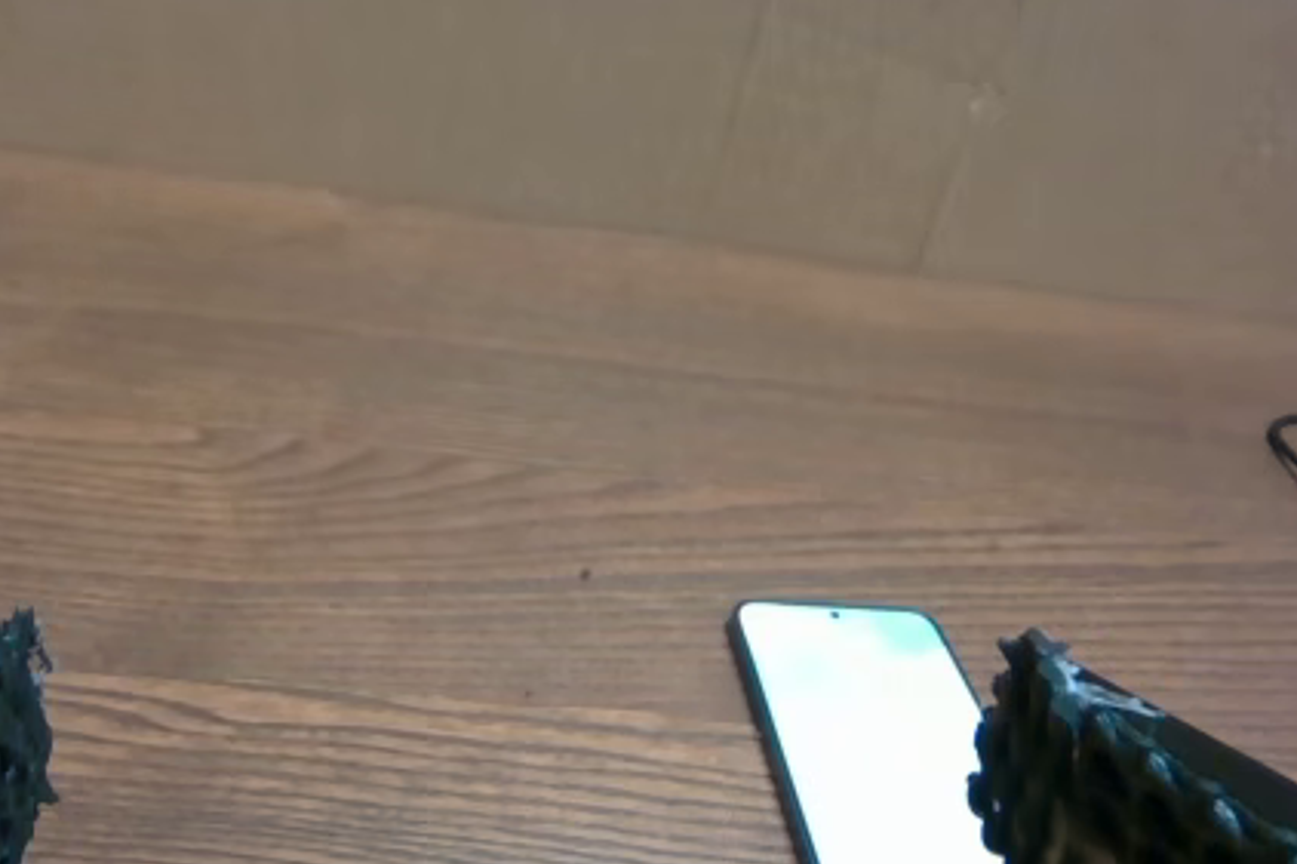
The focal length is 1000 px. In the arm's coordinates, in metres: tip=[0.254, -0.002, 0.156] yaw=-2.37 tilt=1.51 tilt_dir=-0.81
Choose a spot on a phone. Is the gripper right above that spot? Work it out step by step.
Phone: at (865, 699)
Where the gripper would land: below the picture
Gap right in the picture ≈ 0.137 m
Gap up in the picture ≈ 0.152 m
Picture right, in the arm's axes = (cos(yaw), sin(yaw)) = (cos(-2.37), sin(-2.37)) = (-0.717, -0.697)
Picture up, in the arm's axes = (-sin(yaw), cos(yaw)) = (0.697, -0.717)
Move = gap right × picture right + gap up × picture up = 0.137 × (-0.717, -0.697) + 0.152 × (0.697, -0.717) = (0.008, -0.204) m
Target = tip + move = (0.254, -0.002) + (0.008, -0.204) = (0.262, -0.206) m
Length of the move = √(0.008² + (-0.204)²) = 0.204 m
Lined up (within 0.02 m)? 0.204 ≥ 0.02, so no
